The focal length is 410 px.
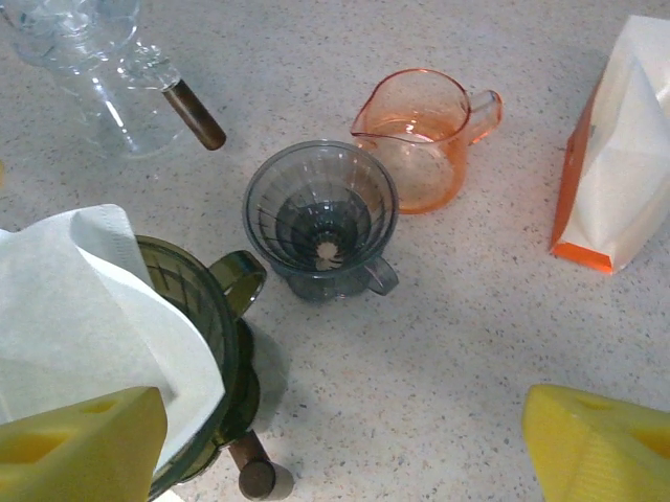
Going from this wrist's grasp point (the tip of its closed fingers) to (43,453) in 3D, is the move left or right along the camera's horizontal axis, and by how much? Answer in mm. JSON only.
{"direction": "left", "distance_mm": 54}

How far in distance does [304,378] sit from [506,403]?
152mm

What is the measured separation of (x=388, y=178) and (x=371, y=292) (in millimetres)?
100

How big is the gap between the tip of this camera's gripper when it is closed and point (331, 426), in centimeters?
22.5

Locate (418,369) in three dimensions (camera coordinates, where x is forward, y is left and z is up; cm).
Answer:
(31.3, -6.2, -8.8)

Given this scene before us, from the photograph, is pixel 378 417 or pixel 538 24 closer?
pixel 378 417

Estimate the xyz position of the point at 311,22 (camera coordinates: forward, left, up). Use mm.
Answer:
(465, 29, 267)

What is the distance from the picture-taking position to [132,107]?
0.425 meters

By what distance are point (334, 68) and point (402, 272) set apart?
240 mm

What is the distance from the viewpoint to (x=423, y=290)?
0.338 m

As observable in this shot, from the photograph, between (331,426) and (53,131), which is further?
(53,131)

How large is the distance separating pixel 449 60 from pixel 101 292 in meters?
0.415

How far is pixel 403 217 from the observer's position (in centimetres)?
36.5

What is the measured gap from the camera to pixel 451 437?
29.3cm

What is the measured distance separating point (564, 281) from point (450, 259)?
9.4 centimetres

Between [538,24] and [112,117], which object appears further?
[538,24]

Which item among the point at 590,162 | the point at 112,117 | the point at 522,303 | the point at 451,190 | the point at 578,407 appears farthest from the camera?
the point at 112,117

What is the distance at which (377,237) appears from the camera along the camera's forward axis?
27.8cm

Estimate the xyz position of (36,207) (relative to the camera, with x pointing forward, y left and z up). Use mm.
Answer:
(380, 282, 45)

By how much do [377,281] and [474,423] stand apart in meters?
0.132

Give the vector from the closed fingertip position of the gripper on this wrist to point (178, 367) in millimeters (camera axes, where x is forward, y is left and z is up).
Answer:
(67, 63, -9)

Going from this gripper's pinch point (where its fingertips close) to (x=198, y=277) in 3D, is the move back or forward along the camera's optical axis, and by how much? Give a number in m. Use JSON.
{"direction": "forward", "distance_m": 0.072}

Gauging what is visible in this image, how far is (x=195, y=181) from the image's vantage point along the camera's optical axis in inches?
15.21

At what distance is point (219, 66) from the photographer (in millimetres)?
443

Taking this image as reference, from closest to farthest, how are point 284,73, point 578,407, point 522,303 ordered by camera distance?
point 578,407, point 522,303, point 284,73

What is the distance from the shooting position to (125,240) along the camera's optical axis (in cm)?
16.0

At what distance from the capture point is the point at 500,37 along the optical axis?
1.467ft
